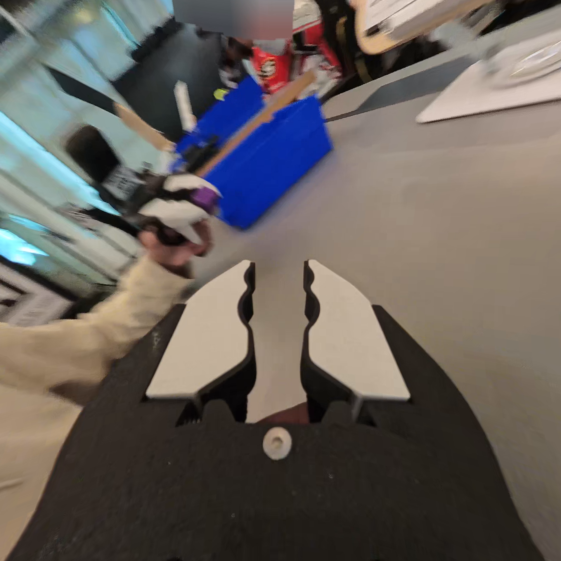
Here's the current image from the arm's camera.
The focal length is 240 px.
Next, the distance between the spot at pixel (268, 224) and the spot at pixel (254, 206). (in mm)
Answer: about 64mm
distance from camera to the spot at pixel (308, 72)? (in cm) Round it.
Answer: about 79cm
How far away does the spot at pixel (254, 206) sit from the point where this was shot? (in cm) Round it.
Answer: about 48cm
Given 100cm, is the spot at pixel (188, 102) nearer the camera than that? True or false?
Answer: false
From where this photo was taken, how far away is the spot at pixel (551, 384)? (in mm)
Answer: about 122mm
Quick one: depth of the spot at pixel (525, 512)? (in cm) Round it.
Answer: about 10cm
